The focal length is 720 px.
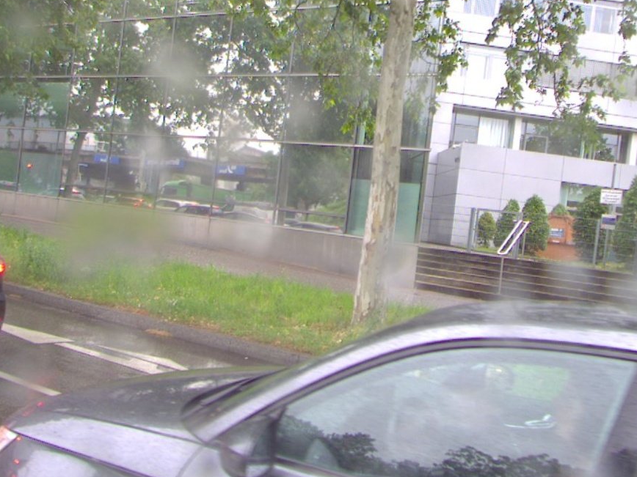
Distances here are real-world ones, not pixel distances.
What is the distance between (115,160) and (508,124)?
27.3 m

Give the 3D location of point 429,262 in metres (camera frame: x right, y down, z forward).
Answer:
(3.09, 0.64, 20.02)

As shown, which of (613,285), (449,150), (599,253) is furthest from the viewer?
(449,150)

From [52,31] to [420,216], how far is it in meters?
11.6

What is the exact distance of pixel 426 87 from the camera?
1326 centimetres

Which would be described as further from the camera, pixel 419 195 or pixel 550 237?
pixel 550 237

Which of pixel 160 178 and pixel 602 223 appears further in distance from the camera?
pixel 160 178

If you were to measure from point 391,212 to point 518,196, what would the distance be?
29222 millimetres

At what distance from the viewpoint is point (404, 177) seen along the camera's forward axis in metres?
9.94

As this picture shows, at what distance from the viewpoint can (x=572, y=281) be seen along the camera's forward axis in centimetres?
1789

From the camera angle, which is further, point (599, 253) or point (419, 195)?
point (599, 253)

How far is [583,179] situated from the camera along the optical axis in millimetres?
37706

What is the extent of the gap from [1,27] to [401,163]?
10671 millimetres

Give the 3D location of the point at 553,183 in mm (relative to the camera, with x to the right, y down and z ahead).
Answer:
(12367, -2782, 37630)

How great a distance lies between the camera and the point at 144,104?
3771 cm

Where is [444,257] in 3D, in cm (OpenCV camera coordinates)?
(352, 52, 2013)

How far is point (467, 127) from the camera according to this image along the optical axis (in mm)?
44743

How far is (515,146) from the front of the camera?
4415 centimetres

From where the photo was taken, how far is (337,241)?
2080 cm

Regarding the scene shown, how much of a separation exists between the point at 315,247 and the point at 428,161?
4233 millimetres

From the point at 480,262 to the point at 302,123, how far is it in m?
12.1

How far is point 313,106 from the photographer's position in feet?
99.3

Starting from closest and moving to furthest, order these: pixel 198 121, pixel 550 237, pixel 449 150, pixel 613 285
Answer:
pixel 613 285 < pixel 550 237 < pixel 198 121 < pixel 449 150
